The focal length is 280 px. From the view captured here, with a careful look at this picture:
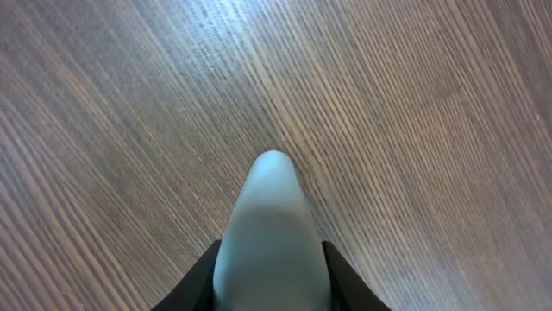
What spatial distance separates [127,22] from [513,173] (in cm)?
24.1

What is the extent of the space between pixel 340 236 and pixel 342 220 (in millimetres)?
10

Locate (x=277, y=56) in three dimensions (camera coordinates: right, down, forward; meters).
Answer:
(0.000, -0.054, 0.152)

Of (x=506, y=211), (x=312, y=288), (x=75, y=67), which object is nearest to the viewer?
(x=312, y=288)

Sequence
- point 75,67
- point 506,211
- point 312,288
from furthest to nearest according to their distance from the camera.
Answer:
point 506,211 > point 75,67 > point 312,288

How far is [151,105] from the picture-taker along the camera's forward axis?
0.153m

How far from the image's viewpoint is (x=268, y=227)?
0.077 m

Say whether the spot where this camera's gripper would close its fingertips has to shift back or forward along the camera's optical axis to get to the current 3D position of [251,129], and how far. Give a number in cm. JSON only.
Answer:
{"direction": "forward", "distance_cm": 6.3}

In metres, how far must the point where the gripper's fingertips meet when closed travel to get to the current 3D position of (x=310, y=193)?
0.075

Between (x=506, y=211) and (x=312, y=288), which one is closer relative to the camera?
(x=312, y=288)

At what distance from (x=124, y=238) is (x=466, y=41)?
0.748ft

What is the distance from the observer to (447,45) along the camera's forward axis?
157 mm

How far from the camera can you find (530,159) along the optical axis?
171mm

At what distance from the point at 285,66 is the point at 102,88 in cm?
10.0

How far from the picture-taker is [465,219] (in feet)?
0.575

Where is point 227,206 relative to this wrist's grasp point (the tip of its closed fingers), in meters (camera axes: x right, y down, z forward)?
(-0.028, -0.004, 0.070)

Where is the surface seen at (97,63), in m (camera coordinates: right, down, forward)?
(-0.096, -0.049, 0.148)

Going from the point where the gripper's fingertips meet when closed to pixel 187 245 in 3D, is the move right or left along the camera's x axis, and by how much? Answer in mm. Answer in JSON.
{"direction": "left", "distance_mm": 53}

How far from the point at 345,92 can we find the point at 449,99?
63 millimetres

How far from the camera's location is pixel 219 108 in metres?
0.155

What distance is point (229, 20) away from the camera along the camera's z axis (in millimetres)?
148

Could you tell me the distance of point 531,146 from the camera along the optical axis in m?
0.170

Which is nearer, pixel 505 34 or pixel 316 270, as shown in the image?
pixel 316 270

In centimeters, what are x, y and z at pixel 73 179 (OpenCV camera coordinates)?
(-11.6, 1.3, 15.8)

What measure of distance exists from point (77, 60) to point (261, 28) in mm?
100

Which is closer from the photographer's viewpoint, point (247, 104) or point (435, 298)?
point (247, 104)

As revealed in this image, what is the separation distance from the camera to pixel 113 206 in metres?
0.161
